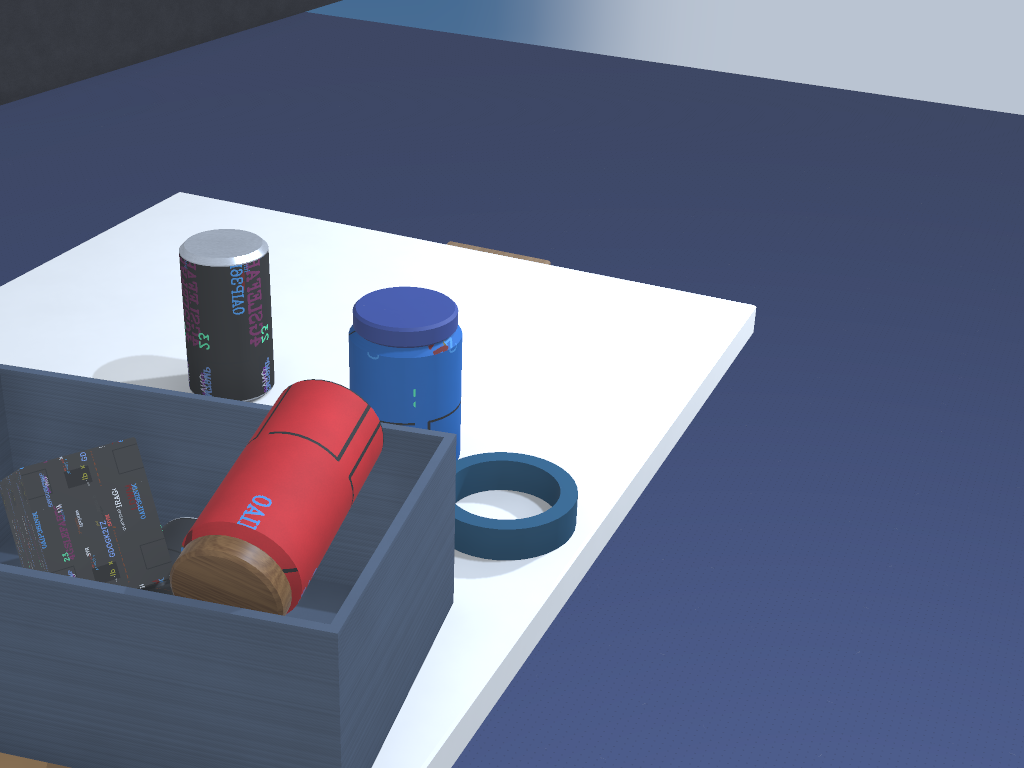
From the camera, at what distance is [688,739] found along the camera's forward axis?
6.836 feet

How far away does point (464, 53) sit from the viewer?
17.203 ft

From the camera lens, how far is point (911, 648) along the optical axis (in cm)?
228.5

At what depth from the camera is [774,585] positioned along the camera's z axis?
2422 mm

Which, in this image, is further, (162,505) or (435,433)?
(162,505)

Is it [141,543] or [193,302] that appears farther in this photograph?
[193,302]

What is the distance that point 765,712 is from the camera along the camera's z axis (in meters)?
2.14

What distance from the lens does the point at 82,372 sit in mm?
1188

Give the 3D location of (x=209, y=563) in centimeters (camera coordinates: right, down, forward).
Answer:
(-14.7, 8.7, 72.5)

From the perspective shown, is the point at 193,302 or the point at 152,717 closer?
the point at 152,717

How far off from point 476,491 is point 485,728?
1122mm

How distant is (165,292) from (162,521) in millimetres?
424

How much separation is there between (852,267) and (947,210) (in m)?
0.54

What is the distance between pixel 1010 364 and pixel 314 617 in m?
2.56

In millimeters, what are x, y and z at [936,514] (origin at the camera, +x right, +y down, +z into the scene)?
(748, 230, 2630)

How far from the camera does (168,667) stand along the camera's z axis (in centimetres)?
73.8

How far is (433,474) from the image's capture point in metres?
0.83
